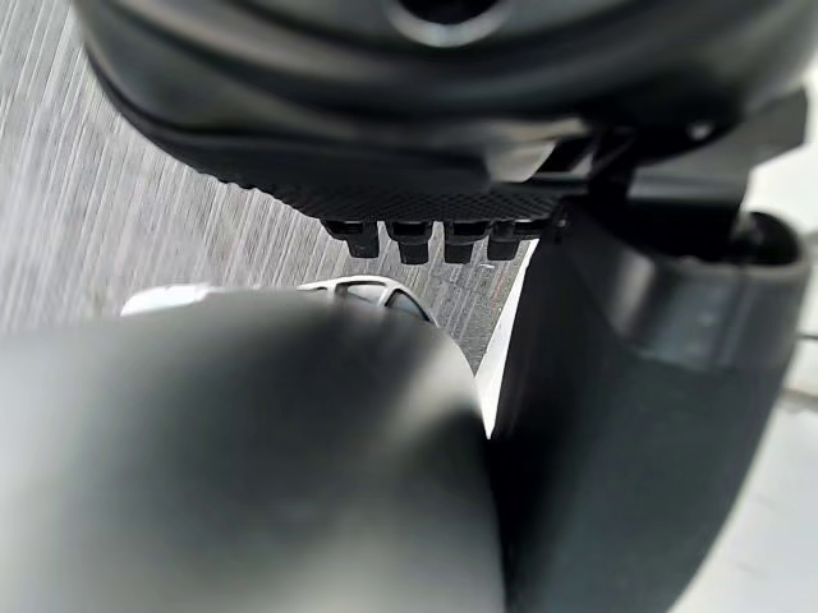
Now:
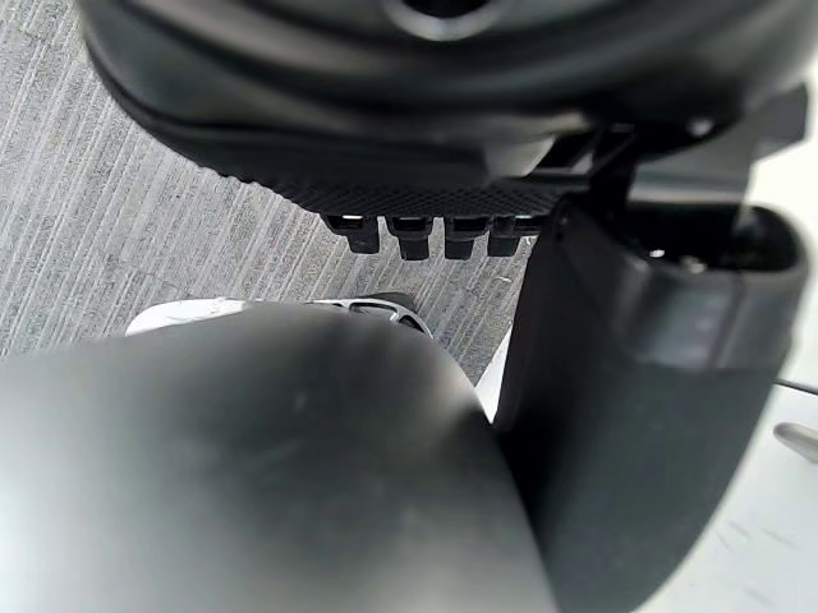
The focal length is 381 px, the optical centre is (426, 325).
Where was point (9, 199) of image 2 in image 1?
out of view
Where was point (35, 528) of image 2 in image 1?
out of view
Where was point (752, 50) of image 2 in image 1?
on the gripper
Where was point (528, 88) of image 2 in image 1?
on the gripper
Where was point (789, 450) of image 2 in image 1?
hidden
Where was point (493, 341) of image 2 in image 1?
[482, 329]
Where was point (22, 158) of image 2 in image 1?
out of view
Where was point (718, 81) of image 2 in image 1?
on the gripper
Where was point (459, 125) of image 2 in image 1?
on the gripper
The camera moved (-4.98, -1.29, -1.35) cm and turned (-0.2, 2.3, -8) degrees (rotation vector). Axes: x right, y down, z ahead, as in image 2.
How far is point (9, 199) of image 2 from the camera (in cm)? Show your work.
Match in image 1: out of view, so can't triangulate
Depth ≈ 56.6 cm
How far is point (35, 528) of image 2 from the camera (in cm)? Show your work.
Match in image 1: out of view, so can't triangulate
Depth ≈ 4.7 cm
